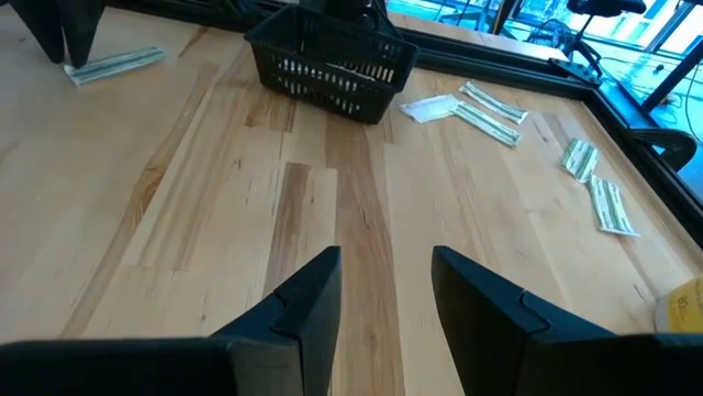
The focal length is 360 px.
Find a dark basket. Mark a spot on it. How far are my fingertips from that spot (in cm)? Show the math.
Where the fingertips would meet: pixel (393, 258), depth ≈ 10.9 cm
Dark basket: pixel (327, 45), depth ≈ 42.4 cm
Forward = object depth − fingertip depth = 42.4 − 10.9 = 31.5 cm
Right of the fingertips ≈ -4.8 cm
Down from the fingertips ≈ -20.1 cm
Distance = √(forward² + right² + down²) = √(31.5² + (-4.8)² + (-20.1)²) = 37.7 cm
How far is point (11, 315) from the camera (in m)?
0.186
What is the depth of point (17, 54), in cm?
32.5
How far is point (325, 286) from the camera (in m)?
0.077
